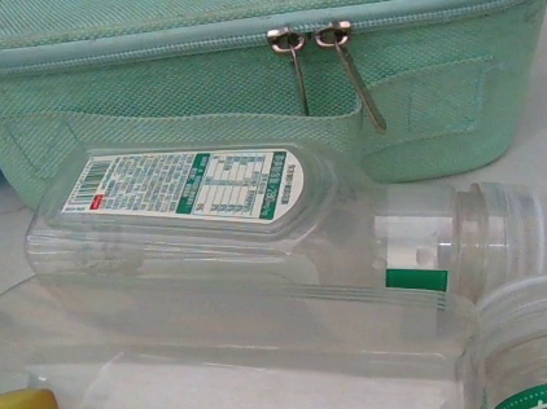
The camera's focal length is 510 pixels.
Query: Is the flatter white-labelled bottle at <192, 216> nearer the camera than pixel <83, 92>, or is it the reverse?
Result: the flatter white-labelled bottle at <192, 216>
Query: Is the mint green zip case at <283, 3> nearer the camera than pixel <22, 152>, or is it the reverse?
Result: the mint green zip case at <283, 3>
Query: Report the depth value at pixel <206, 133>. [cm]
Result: 18.1cm
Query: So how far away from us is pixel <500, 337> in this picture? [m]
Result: 0.136m
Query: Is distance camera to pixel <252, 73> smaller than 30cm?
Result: yes
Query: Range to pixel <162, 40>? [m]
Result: 0.177m
